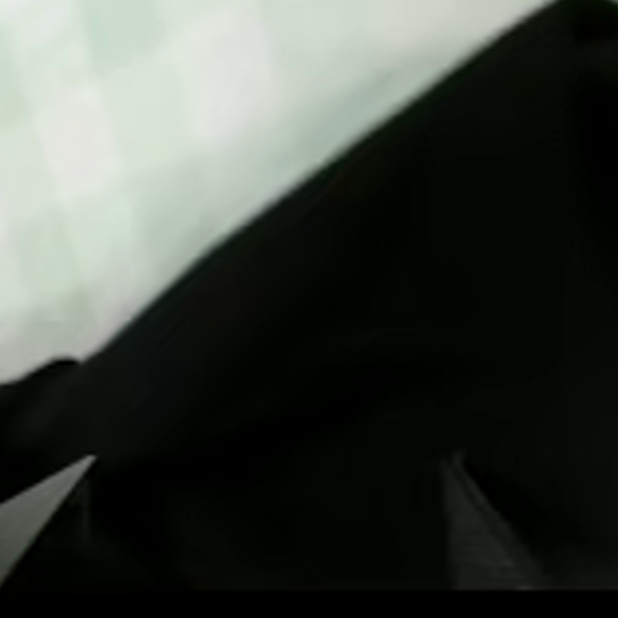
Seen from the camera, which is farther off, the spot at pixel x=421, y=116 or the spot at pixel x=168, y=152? spot at pixel x=168, y=152
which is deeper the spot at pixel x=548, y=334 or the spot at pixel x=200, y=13 spot at pixel x=200, y=13
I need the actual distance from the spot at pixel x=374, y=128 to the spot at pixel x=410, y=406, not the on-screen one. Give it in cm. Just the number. 8.5
